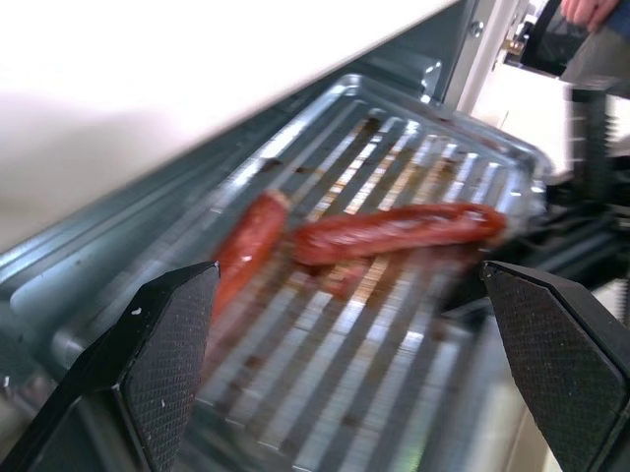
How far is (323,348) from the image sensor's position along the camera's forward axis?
17.3 centimetres

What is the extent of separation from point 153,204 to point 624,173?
21.1 centimetres

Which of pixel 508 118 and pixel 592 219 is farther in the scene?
pixel 508 118

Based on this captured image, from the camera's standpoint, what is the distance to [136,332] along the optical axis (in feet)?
0.213

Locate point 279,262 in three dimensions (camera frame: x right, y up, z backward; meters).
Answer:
(-0.018, -0.012, -0.198)

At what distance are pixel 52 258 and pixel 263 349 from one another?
0.100 m

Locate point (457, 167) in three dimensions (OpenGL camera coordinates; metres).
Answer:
(0.096, 0.047, -0.262)

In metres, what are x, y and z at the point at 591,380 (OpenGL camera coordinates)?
(0.045, -0.023, -0.062)

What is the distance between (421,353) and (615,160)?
0.112 metres

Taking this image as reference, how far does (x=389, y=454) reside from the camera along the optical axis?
0.148 meters

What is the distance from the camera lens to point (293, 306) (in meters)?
0.184

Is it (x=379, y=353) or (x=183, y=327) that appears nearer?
(x=183, y=327)

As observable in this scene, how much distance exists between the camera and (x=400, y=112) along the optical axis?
276 millimetres

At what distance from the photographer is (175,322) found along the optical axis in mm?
74

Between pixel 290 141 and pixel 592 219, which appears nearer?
pixel 592 219

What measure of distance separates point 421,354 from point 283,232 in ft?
0.299

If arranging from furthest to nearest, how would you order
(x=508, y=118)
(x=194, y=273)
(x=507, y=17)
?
1. (x=508, y=118)
2. (x=507, y=17)
3. (x=194, y=273)

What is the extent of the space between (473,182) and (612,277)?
127mm

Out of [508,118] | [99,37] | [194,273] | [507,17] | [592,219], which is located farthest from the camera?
[508,118]

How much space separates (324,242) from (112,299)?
95mm

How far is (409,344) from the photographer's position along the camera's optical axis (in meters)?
0.177

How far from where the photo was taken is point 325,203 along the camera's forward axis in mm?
224

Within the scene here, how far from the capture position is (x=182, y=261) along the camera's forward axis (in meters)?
0.178
